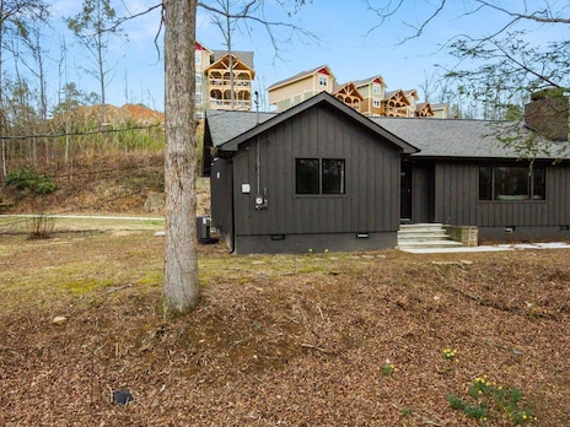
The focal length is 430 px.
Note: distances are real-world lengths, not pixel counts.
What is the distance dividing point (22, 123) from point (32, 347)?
2536cm

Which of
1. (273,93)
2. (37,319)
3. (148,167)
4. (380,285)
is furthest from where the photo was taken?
(273,93)

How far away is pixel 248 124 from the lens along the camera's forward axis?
35.4ft

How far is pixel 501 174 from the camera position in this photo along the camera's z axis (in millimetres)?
11632

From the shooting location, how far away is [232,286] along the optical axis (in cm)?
538

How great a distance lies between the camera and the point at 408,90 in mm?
39326

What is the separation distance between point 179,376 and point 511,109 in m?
4.56

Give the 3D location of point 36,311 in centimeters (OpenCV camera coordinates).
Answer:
(-271, 107, 470)

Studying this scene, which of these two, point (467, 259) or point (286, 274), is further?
point (467, 259)

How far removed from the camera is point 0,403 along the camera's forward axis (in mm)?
3424

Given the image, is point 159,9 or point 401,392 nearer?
point 401,392

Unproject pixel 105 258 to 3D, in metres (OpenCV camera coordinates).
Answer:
(-3.31, 0.84, 7.96)

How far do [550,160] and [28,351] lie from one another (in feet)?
40.2

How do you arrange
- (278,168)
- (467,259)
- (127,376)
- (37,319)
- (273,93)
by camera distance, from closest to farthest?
(127,376) → (37,319) → (467,259) → (278,168) → (273,93)

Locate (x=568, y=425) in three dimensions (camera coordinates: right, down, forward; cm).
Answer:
(240, 180, 348)

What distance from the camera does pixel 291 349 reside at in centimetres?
428

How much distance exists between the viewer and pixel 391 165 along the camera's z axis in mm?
9664

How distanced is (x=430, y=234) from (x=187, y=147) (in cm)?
821

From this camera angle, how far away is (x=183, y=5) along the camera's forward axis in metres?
4.42

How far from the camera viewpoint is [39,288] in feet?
18.3

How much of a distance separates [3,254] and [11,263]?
55.7 inches

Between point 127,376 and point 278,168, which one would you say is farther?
point 278,168

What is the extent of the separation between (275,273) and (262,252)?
2.56 metres
